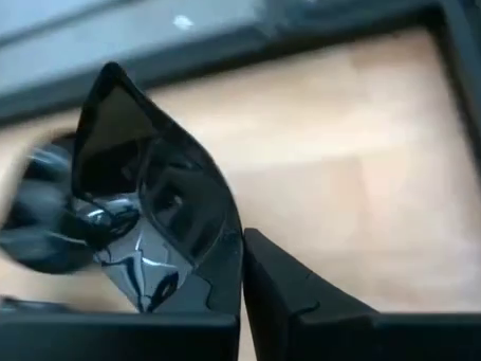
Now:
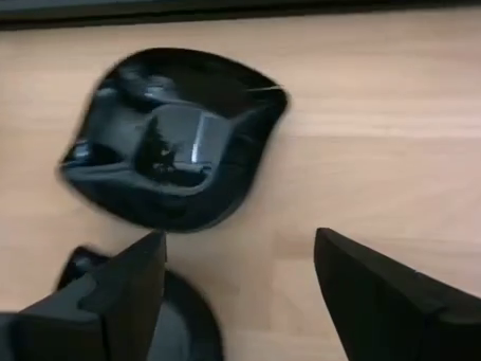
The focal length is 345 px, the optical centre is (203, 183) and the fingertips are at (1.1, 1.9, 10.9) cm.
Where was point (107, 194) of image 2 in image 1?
[29, 252]
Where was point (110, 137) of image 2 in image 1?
[29, 206]
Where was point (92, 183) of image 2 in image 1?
[14, 245]
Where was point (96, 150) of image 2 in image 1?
[13, 216]
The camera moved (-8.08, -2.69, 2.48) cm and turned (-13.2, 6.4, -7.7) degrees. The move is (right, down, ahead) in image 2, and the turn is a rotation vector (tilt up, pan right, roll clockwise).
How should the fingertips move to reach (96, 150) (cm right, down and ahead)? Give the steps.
Match in image 1: (13, 216)
Lens distortion: small
Corrected for the turn = (13, 216) rotated by (13.2, -6.4, 7.7) degrees = (-41, 105)
Disparity in x = -41 − 96 = -137 px
Pixels from centre = -41 − 203 = -244 px
Depth = (focal length × move right − pixels from centre × move ahead) ÷ disparity = (345 × (-8.08) − (-244) × 2.48) ÷ (-137) = (-2787.6 − (-605.12)) ÷ (-137) = -2182.48 ÷ (-137) = 15.9 cm
Right of the camera = (x − centre x) × depth ÷ focal length = (96 − 203) × 15.9 ÷ 345 = -4.9 cm
Down from the camera = (y − centre y) × depth ÷ focal length = (150 − 183) × 15.9 ÷ 345 = -1.5 cm
From the fingertips = (right, down, depth) − fingertips = (-4.9, -1.5, 15.9) − (1.1, 1.9, 10.9) = (-6.0, -3.4, 5.0) cm
Between the fingers? no
